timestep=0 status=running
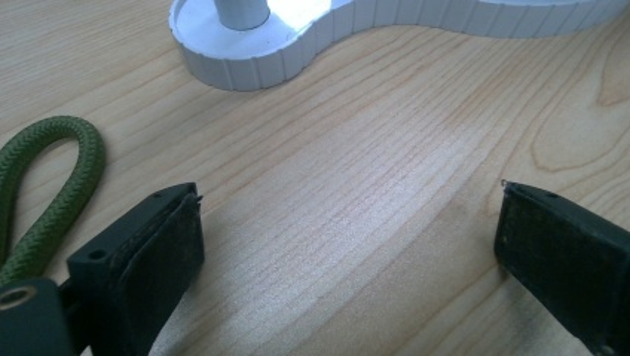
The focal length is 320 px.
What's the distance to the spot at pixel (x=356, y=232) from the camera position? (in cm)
9.8 cm
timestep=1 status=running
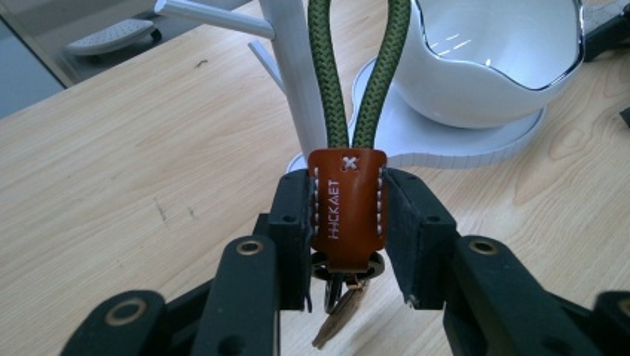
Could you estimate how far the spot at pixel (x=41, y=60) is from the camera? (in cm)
119.2 cm
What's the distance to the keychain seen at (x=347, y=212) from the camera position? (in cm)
9.5 cm
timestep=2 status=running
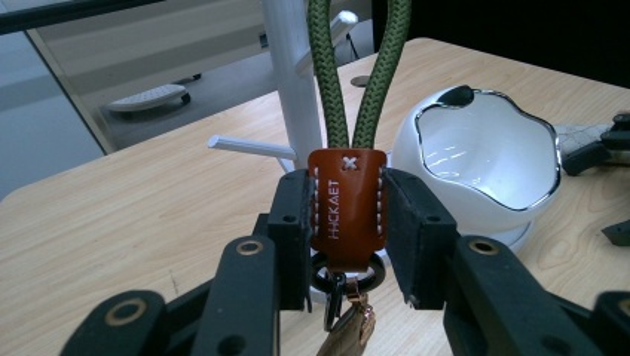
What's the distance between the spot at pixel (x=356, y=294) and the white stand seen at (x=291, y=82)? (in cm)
10.9 cm
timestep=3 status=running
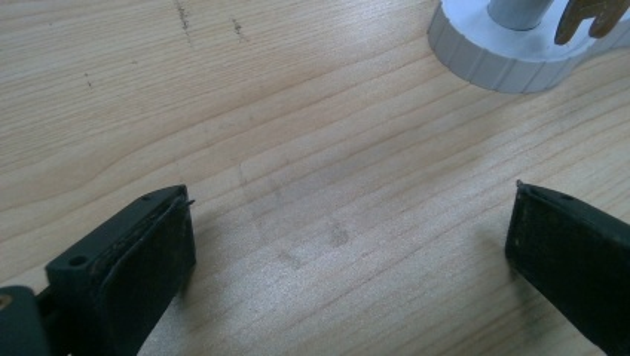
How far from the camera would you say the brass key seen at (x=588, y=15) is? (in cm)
10.0 cm
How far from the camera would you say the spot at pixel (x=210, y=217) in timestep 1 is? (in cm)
25.7 cm
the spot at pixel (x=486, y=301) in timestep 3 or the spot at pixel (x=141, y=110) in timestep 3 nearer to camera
The spot at pixel (x=486, y=301) in timestep 3
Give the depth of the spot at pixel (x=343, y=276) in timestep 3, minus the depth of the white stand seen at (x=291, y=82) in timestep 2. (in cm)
-7.3 cm
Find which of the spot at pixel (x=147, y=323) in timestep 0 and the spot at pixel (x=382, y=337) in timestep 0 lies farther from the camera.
The spot at pixel (x=382, y=337) in timestep 0
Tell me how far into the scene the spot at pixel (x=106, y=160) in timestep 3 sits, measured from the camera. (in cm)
10.9 cm
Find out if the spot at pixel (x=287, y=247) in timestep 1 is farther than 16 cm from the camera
No
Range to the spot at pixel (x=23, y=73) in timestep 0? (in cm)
13.1 cm
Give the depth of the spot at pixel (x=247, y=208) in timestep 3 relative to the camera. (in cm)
10.1 cm
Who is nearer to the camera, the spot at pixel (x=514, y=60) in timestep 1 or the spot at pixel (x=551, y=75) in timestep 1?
The spot at pixel (x=551, y=75) in timestep 1
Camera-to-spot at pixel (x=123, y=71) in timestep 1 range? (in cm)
42.7 cm
